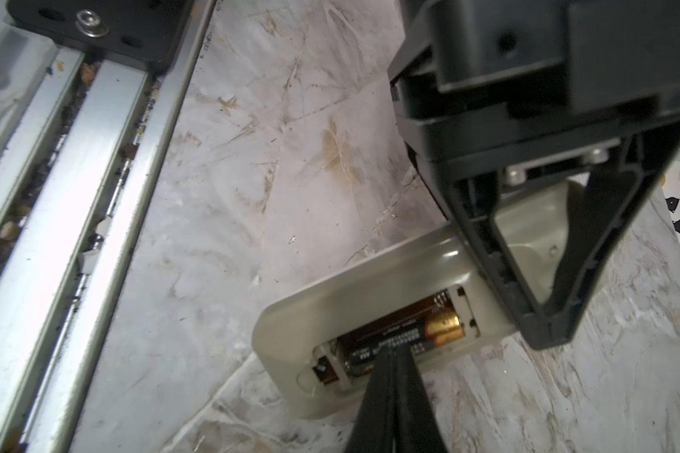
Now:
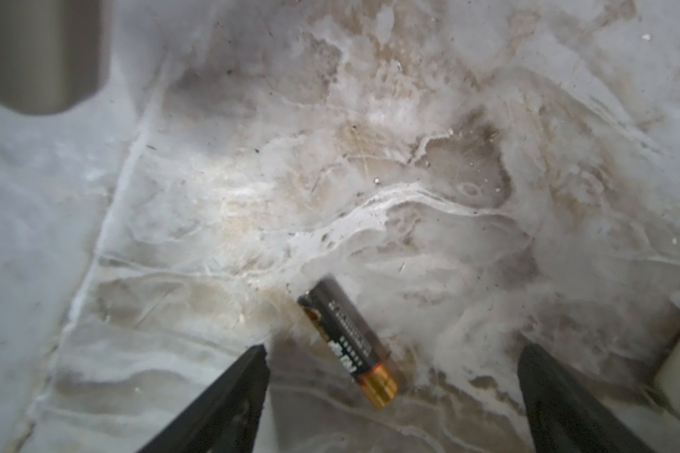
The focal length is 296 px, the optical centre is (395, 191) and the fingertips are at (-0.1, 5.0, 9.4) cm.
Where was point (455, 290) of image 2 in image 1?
out of view
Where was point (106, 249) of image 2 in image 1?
[220, 397]
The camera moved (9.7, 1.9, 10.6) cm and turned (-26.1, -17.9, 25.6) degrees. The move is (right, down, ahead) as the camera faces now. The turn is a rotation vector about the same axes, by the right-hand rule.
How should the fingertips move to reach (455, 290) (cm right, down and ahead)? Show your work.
Same point in image 1: out of view, so can't triangulate
Depth by eye ≈ 10.8 cm
Right of the camera ≈ 2.2 cm
Down from the camera ≈ 3.4 cm
From the fingertips = (right, down, depth) - fingertips = (2.2, 3.4, 10.8) - (-0.1, 5.0, 9.4) = (2.3, -1.6, 1.4) cm
Would the fingertips close on that exact spot? no
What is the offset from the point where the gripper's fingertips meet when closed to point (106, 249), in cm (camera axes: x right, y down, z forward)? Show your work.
Same point in image 1: (220, 397)
Lens distortion: small
Corrected for the turn = (220, 397) rotated by (26.1, 17.9, -25.6) degrees = (398, 253)
Parallax in x = 398 - 106 = 292 px
Pixels from centre = 398 - 395 = 3 px
Depth = (focal length * move right - pixels from centre * move ahead) / parallax = (296 * 9.7 - 3 * 10.6) / 292 = (2871.2 - 31.8) / 292 = 2839.4 / 292 = 9.7 cm
Right of the camera = (x - centre x) * depth / focal length = (106 - 395) * 9.7 / 296 = -9.5 cm
Down from the camera = (y - centre y) * depth / focal length = (249 - 191) * 9.7 / 296 = 1.9 cm
From the fingertips = (right, down, depth) - fingertips = (-9.5, 1.9, 9.7) - (-0.1, 5.0, 9.4) = (-9.4, -3.1, 0.3) cm
Would the fingertips close on that exact spot? no
